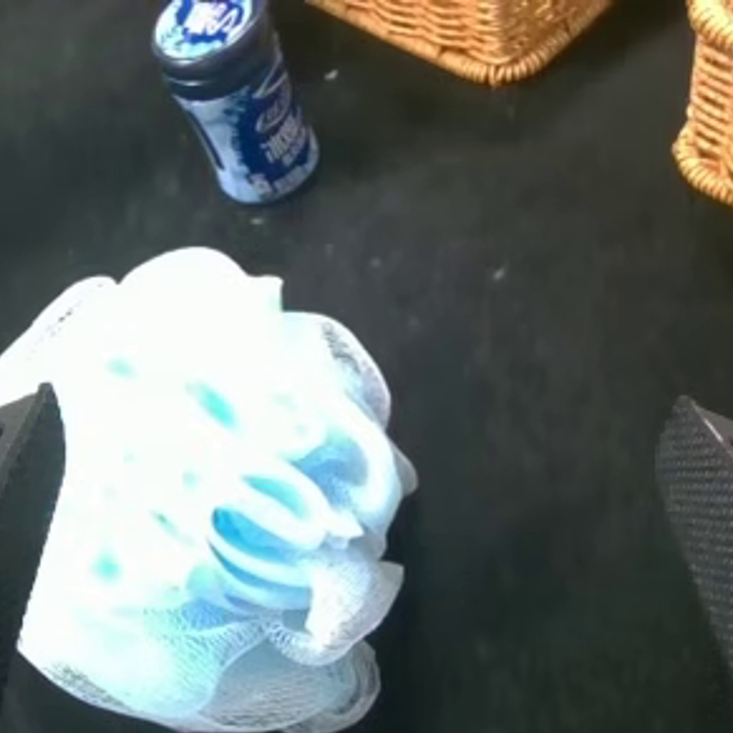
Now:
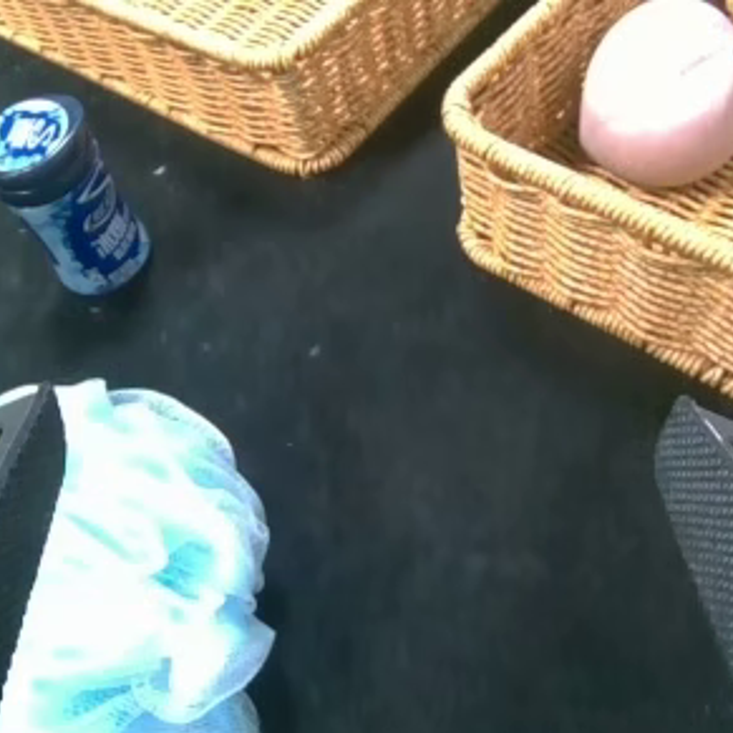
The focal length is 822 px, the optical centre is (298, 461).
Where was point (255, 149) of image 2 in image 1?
[441, 53]
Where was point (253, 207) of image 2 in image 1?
[434, 117]
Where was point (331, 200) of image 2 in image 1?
[523, 111]
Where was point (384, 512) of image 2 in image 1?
[572, 455]
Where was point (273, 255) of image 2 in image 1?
[455, 169]
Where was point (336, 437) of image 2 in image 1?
[520, 369]
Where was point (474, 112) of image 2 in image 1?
[725, 2]
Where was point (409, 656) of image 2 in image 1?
[595, 615]
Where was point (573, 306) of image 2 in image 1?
out of view
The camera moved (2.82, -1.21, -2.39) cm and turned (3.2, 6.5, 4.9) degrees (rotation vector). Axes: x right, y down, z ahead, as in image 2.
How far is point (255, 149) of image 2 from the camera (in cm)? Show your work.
Match in image 1: (441, 53)
Lens distortion: small
With the camera's turn undone = (441, 53) rotated by (-3.2, -6.5, -4.9) degrees = (312, 106)
Disparity in x = 312 - 255 = 57 px
Pixels from centre = 312 - 298 = 14 px
Depth = (focal length * move right - pixels from centre * move ahead) / disparity = (822 * 2.82 - 14 * (-2.39)) / 57 = (2318.04 - (-33.46)) / 57 = 2351.5 / 57 = 41.3 cm
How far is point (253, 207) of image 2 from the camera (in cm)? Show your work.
Match in image 1: (434, 117)
Lens distortion: small
With the camera's turn undone = (434, 117) rotated by (-3.2, -6.5, -4.9) degrees = (311, 167)
Disparity in x = 311 - 253 = 58 px
Pixels from centre = 311 - 298 = 13 px
Depth = (focal length * move right - pixels from centre * move ahead) / disparity = (822 * 2.82 - 13 * (-2.39)) / 58 = (2318.04 - (-31.07)) / 58 = 2349.11 / 58 = 40.5 cm
